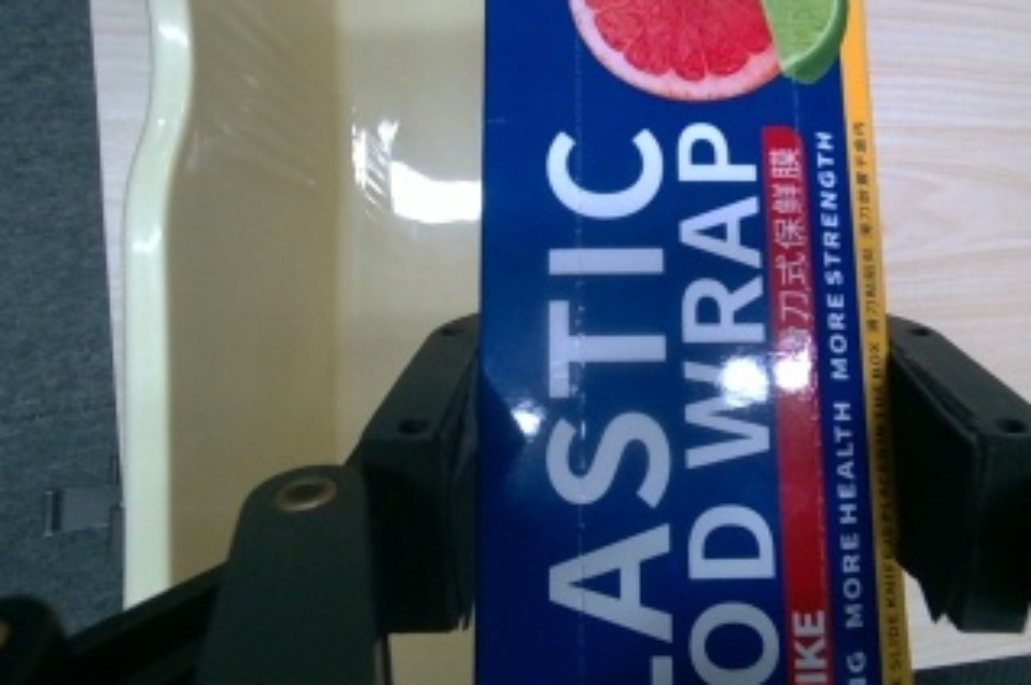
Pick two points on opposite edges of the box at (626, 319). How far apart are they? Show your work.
True size ~ 5.0 cm
Edges: (483, 319), (883, 319)
Size in the image = 883 - 483 = 400 px
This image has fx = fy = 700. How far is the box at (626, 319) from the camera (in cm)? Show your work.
Distance from the camera = focal length * true size / size in the image = 700 * 5.0 / 400 = 8.8 cm
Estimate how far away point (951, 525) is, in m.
0.077
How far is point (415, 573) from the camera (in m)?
0.075
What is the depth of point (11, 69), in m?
0.878
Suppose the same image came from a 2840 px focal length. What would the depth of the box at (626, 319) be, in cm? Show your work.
Distance from the camera = focal length * true size / size in the image = 2840 * 5.0 / 400 = 35.5 cm
